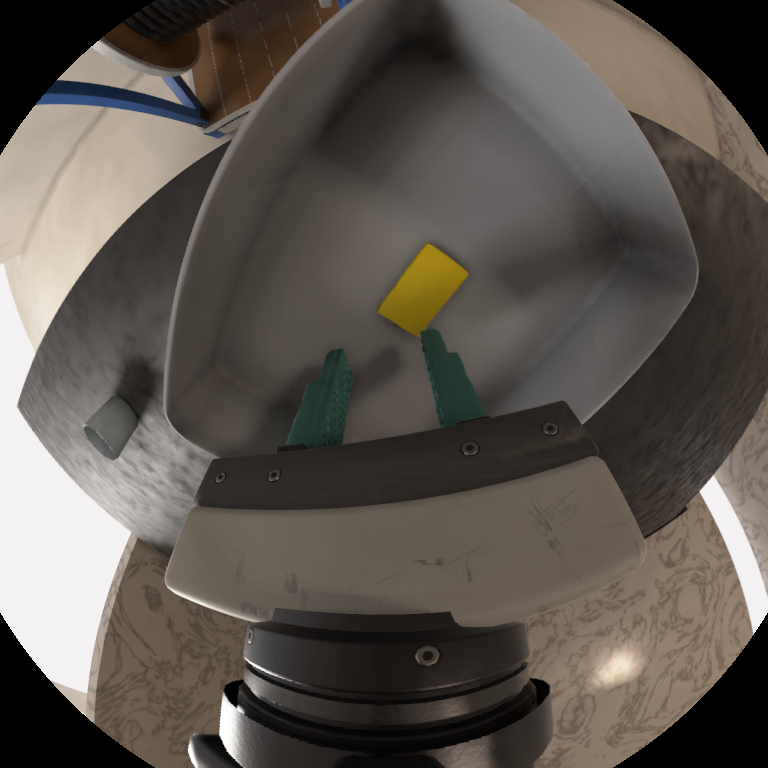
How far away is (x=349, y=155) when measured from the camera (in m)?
0.101

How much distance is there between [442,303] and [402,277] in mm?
28

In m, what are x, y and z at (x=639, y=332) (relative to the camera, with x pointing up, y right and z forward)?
(0.029, 0.142, 0.100)

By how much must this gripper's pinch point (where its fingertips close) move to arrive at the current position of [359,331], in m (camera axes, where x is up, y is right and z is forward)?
(0.015, -0.015, 0.009)

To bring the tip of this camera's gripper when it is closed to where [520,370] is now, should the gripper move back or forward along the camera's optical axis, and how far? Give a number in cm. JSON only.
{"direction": "forward", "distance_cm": 2.4}

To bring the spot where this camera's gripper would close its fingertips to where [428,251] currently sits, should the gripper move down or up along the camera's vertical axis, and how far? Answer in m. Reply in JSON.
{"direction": "up", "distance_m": 0.053}

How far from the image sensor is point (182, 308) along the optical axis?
0.086 metres

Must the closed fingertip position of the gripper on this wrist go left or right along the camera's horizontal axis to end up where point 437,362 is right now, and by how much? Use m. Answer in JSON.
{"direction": "right", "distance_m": 0.022}

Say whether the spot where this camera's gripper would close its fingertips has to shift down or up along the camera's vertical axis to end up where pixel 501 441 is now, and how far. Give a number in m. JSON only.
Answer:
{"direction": "down", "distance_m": 0.030}

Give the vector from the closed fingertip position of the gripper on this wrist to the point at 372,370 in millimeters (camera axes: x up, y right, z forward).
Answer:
(-8, -8, 26)

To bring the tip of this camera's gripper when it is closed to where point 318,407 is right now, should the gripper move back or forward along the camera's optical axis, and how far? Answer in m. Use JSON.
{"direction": "back", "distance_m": 0.045}

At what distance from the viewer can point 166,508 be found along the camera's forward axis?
14.30 inches

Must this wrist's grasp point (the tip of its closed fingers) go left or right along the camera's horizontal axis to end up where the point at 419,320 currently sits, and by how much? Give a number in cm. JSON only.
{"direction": "right", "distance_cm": 2.0}

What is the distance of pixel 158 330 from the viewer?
0.159 metres

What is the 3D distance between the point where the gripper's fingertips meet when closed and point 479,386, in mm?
78

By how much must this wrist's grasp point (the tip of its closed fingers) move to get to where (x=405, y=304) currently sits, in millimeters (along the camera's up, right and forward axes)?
(28, 12, -4)

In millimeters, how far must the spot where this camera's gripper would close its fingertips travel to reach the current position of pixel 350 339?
27

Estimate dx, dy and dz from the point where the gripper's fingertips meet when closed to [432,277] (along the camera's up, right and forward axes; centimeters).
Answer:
(4.1, 2.6, -1.4)

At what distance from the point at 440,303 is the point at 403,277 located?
0.026 metres

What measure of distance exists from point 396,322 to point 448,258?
0.048 metres
